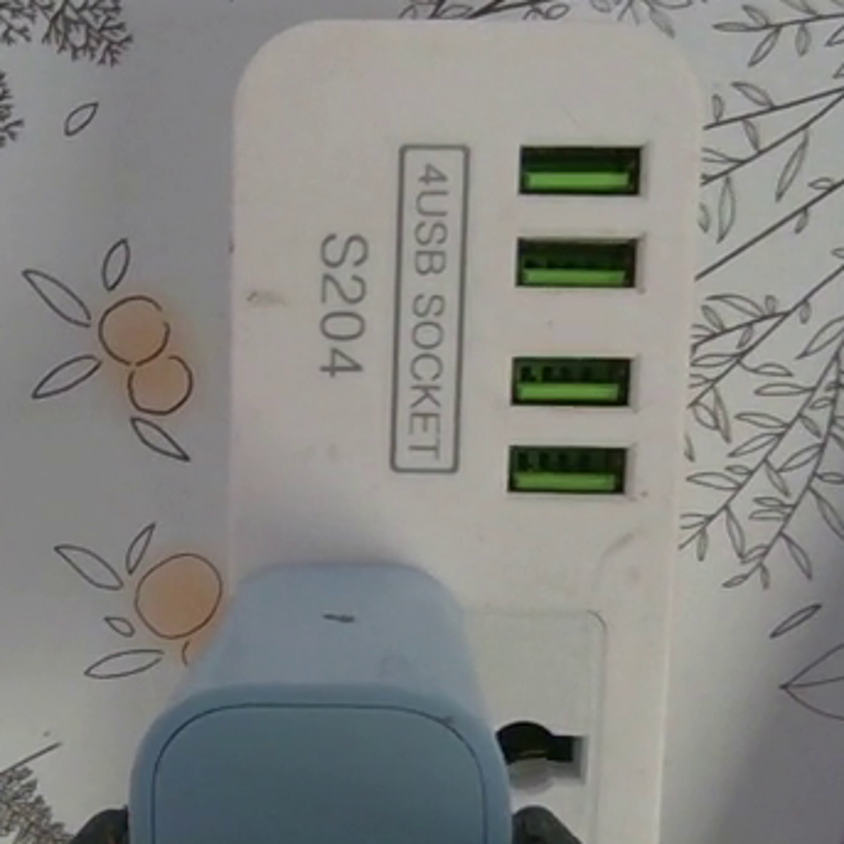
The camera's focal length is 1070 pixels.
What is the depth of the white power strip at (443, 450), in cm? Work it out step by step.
Actual size: about 4.8 cm
Endpoints: (235, 438), (679, 464)
Size in pixels = sqrt((679 - 235)^2 + (464 - 438)^2) = 445 px
Depth = focal length * actual size / size in pixels = 1070 * 4.8 / 445 = 11.5 cm
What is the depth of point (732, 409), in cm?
14.2
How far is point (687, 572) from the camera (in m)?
0.145
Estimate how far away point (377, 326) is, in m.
0.113
